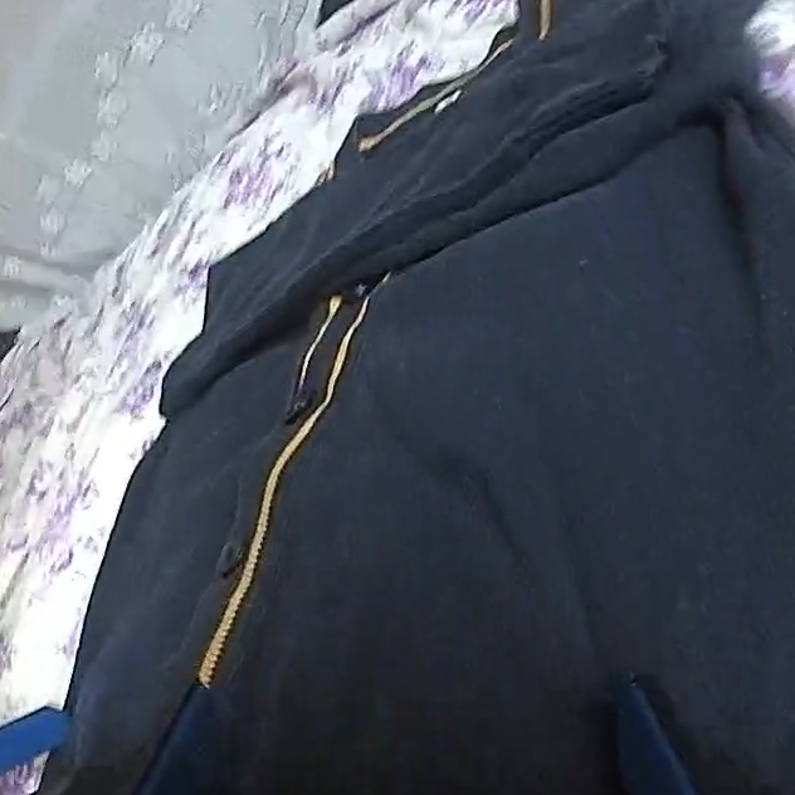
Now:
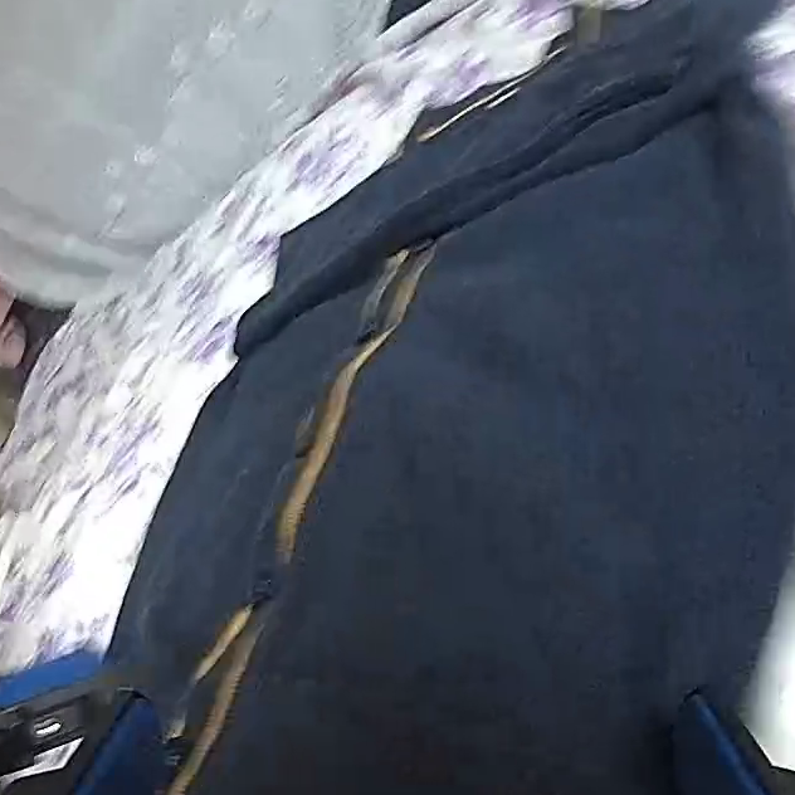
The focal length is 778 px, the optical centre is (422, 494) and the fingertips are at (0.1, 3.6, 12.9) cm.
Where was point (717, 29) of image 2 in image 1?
[695, 23]
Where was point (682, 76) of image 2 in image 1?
[658, 82]
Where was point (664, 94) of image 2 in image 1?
[638, 106]
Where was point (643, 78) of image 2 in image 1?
[609, 85]
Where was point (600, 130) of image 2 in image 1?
[564, 150]
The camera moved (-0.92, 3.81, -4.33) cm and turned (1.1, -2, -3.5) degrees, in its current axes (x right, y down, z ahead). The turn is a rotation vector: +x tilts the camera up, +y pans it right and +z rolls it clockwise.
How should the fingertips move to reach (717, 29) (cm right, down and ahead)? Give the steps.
Same point in image 1: (695, 23)
Lens distortion: too large to triangulate
Depth ≈ 24.5 cm
Right of the camera ≈ 11.4 cm
Down from the camera ≈ -17.9 cm
From the fingertips = (right, down, depth) - fingertips = (11.4, -17.9, 24.5) - (0.1, 3.6, 12.9) = (11.3, -21.5, 11.6) cm
Would closing now pinch that exact spot? no
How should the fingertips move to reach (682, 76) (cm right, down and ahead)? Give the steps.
Same point in image 1: (658, 82)
Lens distortion: too large to triangulate
Depth ≈ 24.4 cm
Right of the camera ≈ 9.5 cm
Down from the camera ≈ -15.3 cm
From the fingertips = (right, down, depth) - fingertips = (9.5, -15.3, 24.4) - (0.1, 3.6, 12.9) = (9.4, -18.9, 11.5) cm
Would closing now pinch that exact spot? no
